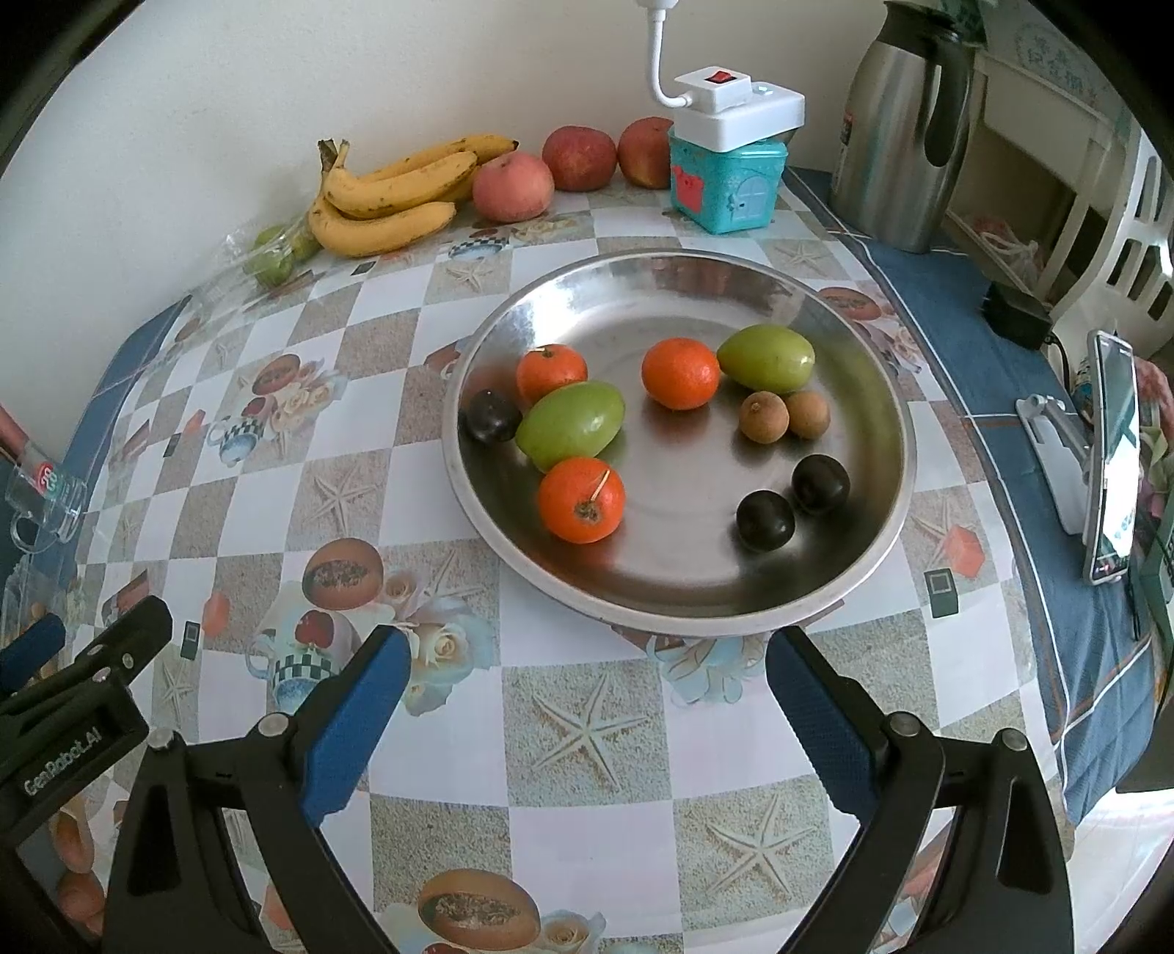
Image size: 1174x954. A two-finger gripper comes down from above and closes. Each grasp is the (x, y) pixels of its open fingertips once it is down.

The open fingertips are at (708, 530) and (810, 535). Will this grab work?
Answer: Yes

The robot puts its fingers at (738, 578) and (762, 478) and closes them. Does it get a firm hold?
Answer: Yes

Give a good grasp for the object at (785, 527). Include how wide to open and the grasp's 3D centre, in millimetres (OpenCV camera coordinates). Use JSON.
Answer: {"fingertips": [[738, 489], [785, 567]], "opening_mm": 42, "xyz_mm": [78, 10, 189]}

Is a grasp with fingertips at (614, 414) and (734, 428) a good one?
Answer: No

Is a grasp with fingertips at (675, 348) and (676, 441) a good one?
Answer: Yes

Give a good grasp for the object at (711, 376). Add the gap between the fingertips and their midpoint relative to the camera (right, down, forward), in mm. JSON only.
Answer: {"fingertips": [[621, 383], [735, 399]], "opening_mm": 60, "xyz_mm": [48, -58, 223]}

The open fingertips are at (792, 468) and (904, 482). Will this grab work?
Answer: No

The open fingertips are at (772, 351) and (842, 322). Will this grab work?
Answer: Yes

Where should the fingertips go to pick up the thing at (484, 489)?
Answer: [[667, 678], [671, 565]]

